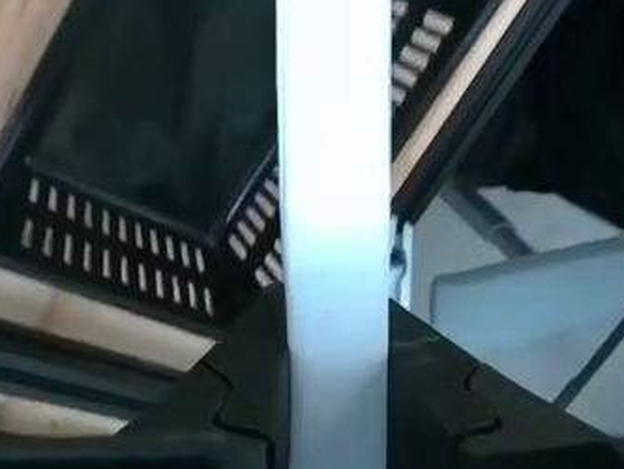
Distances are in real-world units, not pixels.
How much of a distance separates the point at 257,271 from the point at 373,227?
171mm

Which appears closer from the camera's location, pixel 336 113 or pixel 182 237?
pixel 336 113

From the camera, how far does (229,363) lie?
0.075 m

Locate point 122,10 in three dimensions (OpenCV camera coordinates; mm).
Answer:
(-65, -77, 200)

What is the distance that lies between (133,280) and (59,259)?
0.031m

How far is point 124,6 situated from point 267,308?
14.9cm

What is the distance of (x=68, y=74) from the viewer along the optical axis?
203mm

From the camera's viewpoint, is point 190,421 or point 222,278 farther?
point 222,278

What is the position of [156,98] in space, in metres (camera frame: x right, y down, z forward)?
(-0.058, -0.050, 0.219)

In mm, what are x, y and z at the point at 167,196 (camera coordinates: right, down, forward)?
(-58, -15, 240)

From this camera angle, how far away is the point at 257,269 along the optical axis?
0.805 feet

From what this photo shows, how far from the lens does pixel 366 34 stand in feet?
0.240

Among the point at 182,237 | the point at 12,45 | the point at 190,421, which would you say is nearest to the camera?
the point at 190,421

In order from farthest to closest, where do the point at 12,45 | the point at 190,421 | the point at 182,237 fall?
1. the point at 182,237
2. the point at 12,45
3. the point at 190,421

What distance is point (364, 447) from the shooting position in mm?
80

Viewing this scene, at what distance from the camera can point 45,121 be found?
206 mm

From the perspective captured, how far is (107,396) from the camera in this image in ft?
0.802

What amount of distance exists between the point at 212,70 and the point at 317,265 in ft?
0.535

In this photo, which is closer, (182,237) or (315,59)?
(315,59)

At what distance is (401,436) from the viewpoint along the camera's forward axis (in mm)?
78

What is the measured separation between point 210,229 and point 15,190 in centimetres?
8.1

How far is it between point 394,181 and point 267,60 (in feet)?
0.288

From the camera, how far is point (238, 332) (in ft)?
0.277
